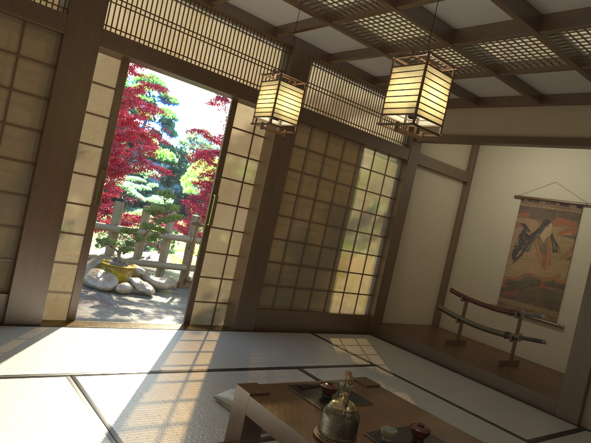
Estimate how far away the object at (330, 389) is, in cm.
278.4
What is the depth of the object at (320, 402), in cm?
283.7
